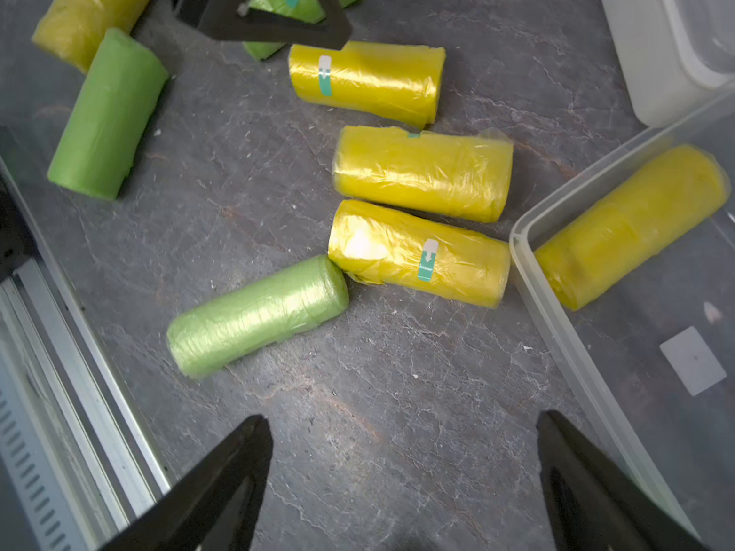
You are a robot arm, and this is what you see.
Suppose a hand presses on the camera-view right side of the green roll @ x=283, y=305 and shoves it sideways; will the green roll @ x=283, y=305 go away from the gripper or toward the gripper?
Away from the gripper.
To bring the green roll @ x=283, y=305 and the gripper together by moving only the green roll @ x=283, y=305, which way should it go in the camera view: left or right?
Right.
